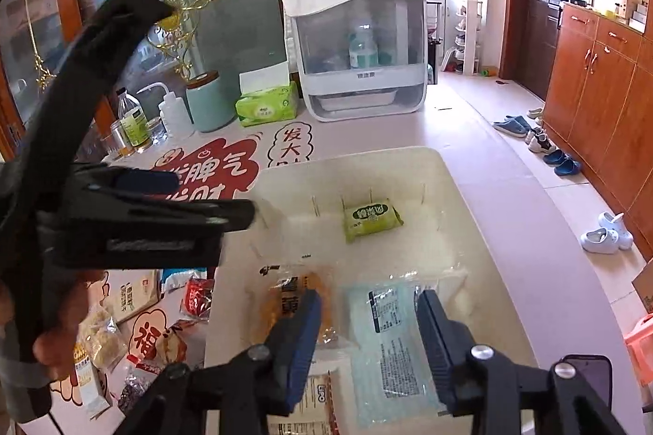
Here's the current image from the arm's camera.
What's smaller in real life, the green packet located at (371,218) or the teal canister located at (212,109)?
Answer: green packet
To get the pale blue packet located at (392,377) onto the teal canister located at (212,109), is the required image direction down or up?
Answer: up
With the pale blue packet located at (392,377) as the fixed target, is the green packet located at (371,218) moved down or up in the image?
Answer: down
The teal canister located at (212,109) is the destination. Which way should the pale blue packet located at (392,377) be pushed: left or right?
Answer: left
To bring the green packet located at (371,218) to the teal canister located at (212,109), is the motion to the right or to the left in the image?
Answer: left
If someone dragged the teal canister located at (212,109) to the green packet located at (371,218), would that drag bring the object closer to the camera or farther from it?
Answer: closer
